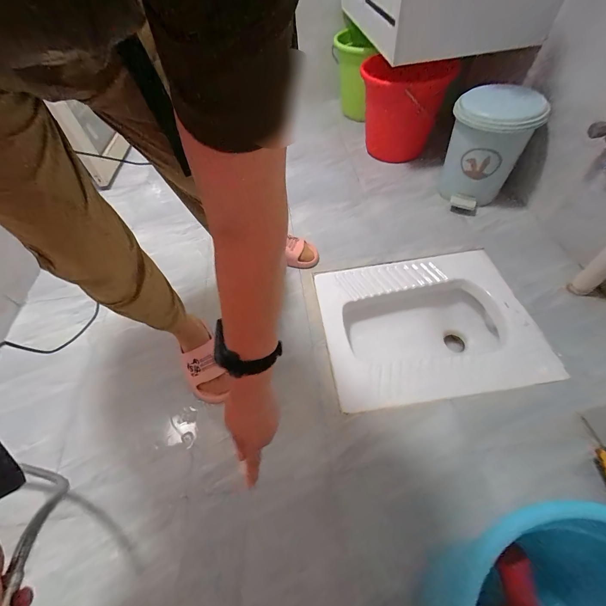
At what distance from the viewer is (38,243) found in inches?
15.10

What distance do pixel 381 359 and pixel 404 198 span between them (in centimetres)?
78.3

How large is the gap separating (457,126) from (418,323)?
646 mm

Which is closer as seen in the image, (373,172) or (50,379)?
(50,379)

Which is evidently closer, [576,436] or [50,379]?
[576,436]

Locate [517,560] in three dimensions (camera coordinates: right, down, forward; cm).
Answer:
(25.5, 30.6, 35.2)

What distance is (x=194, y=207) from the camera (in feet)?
2.406

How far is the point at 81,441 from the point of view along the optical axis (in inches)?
26.35

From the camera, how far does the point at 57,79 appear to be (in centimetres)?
36.6

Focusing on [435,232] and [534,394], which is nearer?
[534,394]

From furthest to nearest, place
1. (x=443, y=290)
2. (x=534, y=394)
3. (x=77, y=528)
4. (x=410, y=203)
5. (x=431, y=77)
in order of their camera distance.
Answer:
1. (x=410, y=203)
2. (x=431, y=77)
3. (x=443, y=290)
4. (x=534, y=394)
5. (x=77, y=528)

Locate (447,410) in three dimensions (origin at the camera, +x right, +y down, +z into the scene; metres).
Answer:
(0.329, 0.245, 0.675)

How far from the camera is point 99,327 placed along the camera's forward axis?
2.811ft

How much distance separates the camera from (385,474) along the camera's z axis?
62.5cm

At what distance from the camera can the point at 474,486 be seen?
1.896ft

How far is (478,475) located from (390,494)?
17.7 centimetres

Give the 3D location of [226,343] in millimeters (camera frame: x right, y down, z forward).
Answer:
(-95, 50, 368)

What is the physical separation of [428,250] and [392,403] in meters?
0.657

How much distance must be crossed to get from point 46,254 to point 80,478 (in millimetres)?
494

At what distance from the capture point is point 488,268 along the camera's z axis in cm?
89.6

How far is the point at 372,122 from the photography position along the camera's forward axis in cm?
117.8

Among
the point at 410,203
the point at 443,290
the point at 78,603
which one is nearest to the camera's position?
the point at 78,603

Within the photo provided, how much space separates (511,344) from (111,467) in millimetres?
1030
